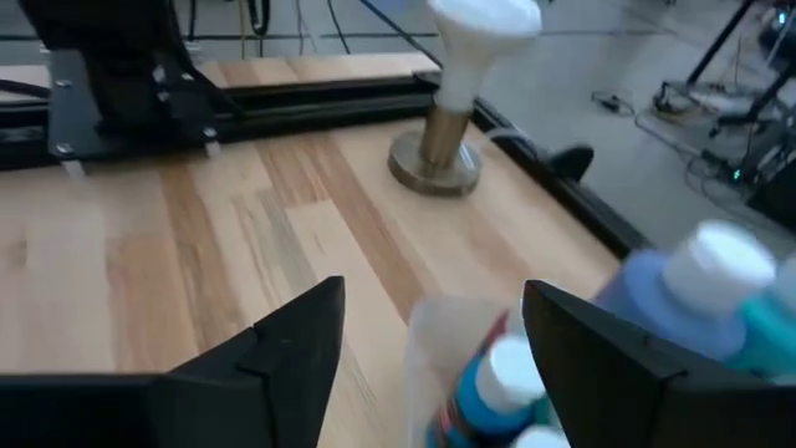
Distance between end-effector fingertips and the blue bottle at <697, 293>?
[A] 59 mm
[B] 110 mm
Answer:
[B] 110 mm
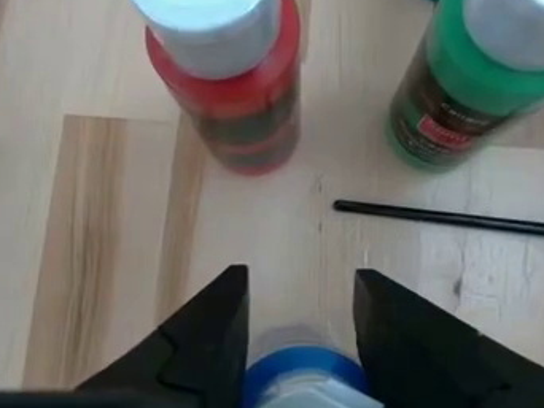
Distance between end-effector fingertips and the red bottle at <218, 64>?
[A] 34 mm
[B] 49 mm
[C] 70 mm
[D] 24 mm
Answer:
[B] 49 mm
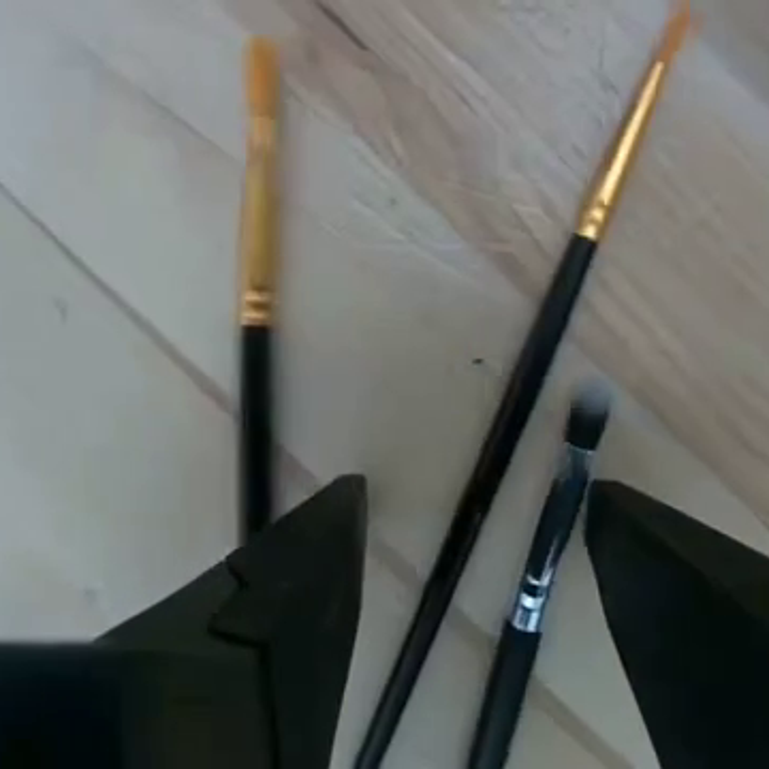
Distance between end-effector fingertips and the gold ferrule at <620, 159>?
[A] 56 mm
[B] 21 mm
[C] 34 mm
Answer:
[A] 56 mm
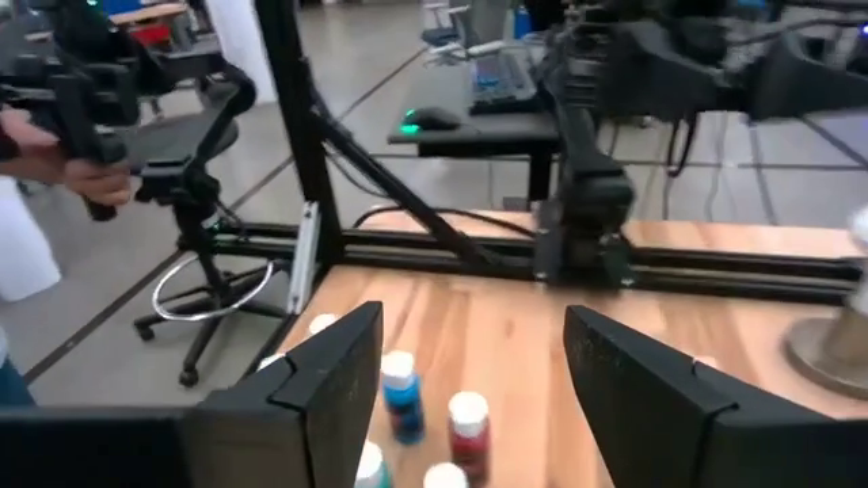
Distance between end-effector fingertips and the bottles at <400, 387>?
[A] 118 mm
[B] 292 mm
[C] 186 mm
Answer:
[B] 292 mm
